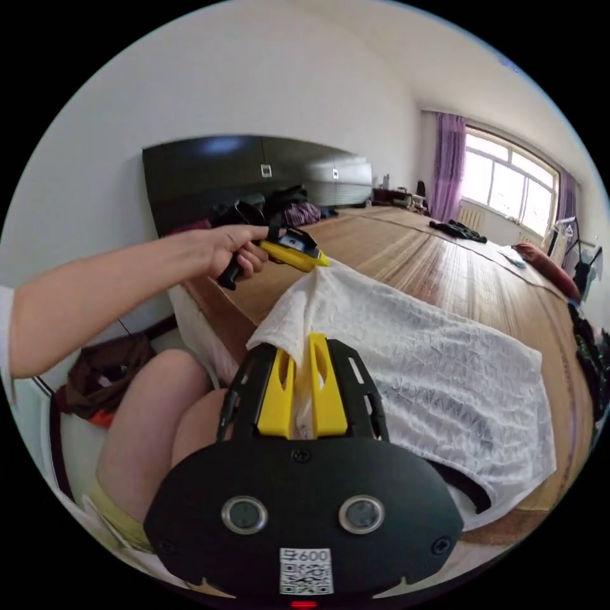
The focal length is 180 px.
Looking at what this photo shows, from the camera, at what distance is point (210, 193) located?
46.93 inches

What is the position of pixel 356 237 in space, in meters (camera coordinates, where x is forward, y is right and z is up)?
(1.033, 0.352, 0.474)

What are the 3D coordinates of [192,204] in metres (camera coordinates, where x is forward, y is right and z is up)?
(1.138, -0.879, 0.876)

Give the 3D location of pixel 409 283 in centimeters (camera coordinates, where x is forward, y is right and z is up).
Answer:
(62.6, 42.9, 11.9)

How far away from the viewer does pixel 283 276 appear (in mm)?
671

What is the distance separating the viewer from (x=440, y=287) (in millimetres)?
600

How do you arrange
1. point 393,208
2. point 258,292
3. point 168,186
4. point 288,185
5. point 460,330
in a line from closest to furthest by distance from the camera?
point 460,330
point 258,292
point 168,186
point 288,185
point 393,208

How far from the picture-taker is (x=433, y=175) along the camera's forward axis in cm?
356.9

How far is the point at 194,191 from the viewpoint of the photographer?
1096 mm

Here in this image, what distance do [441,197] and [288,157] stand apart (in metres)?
5.228

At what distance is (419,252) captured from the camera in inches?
34.20

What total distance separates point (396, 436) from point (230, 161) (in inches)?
76.25

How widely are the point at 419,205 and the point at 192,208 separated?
13.211 feet

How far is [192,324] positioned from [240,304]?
26.9 centimetres

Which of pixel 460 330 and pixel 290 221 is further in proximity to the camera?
pixel 290 221

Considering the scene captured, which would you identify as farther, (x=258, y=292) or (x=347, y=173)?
(x=347, y=173)

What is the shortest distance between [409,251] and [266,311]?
87.9 centimetres

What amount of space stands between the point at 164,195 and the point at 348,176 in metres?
2.387

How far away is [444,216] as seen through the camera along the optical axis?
392.9 centimetres

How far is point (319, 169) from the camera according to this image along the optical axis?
1.794 meters

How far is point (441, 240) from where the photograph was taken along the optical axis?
1083 millimetres

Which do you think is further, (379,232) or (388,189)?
(388,189)

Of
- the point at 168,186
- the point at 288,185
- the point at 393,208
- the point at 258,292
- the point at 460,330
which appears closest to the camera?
the point at 460,330
